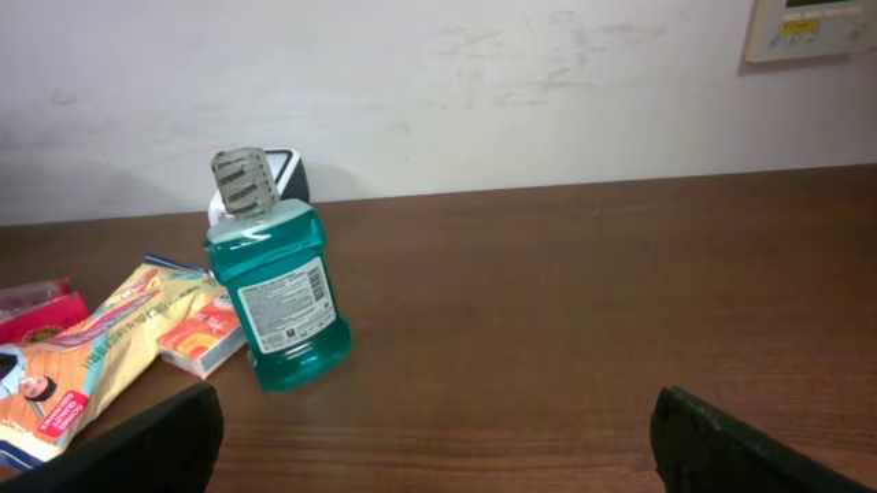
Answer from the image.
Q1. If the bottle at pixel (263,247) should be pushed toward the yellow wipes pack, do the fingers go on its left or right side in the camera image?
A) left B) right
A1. B

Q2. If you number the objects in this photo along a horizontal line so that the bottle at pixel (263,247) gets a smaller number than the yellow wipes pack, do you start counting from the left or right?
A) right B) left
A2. A

